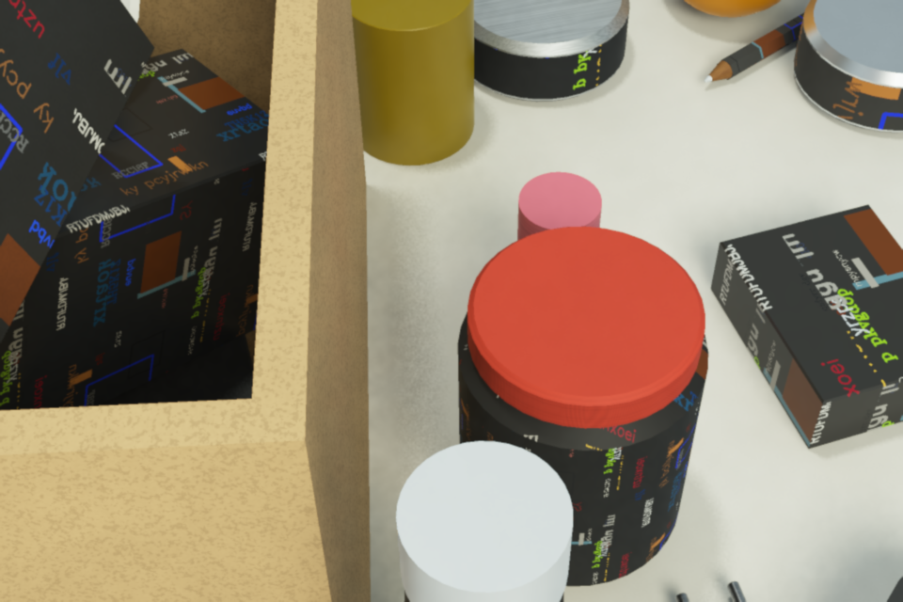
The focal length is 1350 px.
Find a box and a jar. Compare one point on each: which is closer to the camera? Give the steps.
Box: at (821, 319), depth ≈ 52.0 cm
Jar: at (590, 382), depth ≈ 40.2 cm
Depths: 40.2 < 52.0
Answer: jar
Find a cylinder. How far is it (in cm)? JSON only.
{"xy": [415, 77], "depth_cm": 58.5}
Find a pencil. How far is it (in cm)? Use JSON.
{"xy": [756, 51], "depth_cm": 66.0}
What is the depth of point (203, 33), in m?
0.54
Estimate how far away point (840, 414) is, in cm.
50.3
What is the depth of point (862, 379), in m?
0.50
